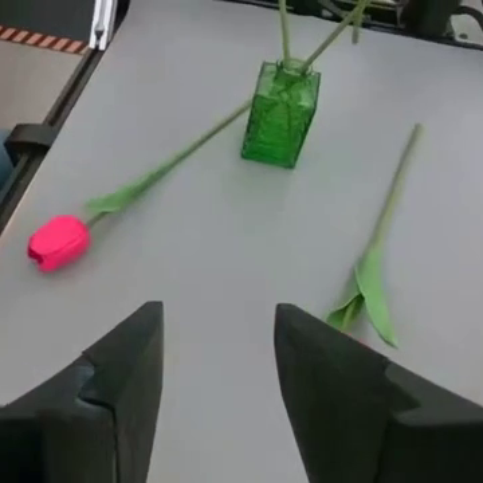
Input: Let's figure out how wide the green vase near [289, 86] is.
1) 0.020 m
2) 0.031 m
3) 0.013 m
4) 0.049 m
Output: 4)
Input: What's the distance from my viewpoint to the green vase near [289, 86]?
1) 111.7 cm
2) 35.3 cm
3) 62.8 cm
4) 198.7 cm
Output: 2)
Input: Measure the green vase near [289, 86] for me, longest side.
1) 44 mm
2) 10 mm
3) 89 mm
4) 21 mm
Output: 3)
